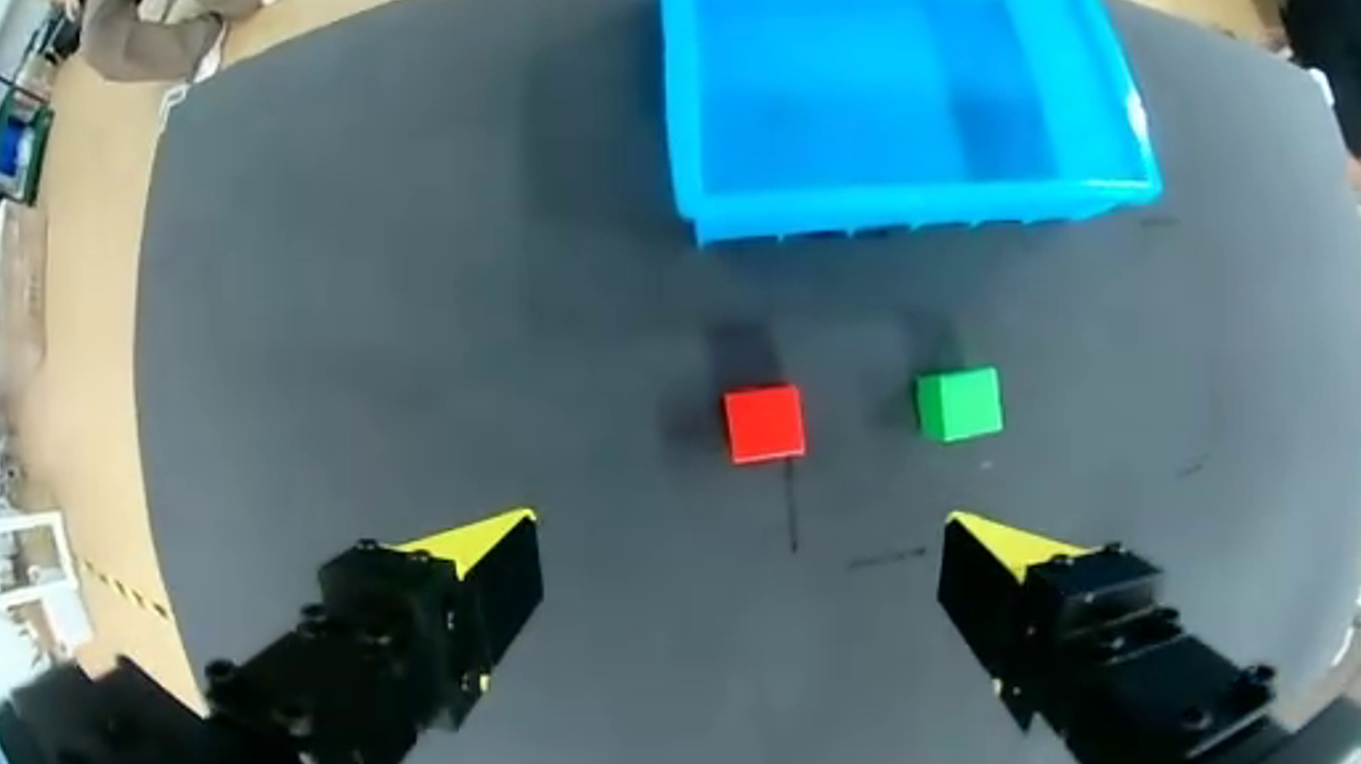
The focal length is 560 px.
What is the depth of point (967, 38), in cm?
28.1
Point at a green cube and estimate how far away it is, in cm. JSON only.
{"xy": [959, 404], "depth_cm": 23.3}
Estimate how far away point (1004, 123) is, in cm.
27.7
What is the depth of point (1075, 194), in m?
0.202
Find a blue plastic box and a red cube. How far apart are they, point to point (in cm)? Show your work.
Blue plastic box: pixel (887, 59), depth ≈ 27.6 cm
Red cube: pixel (762, 417), depth ≈ 22.9 cm
Offset in the image plane ≈ 19.7 cm
Depth offset = 27.6 − 22.9 = 4.7 cm
Straight-line distance = √(offset in the image plane² + depth offset²) = √(19.7² + 4.7²) = 20.3 cm
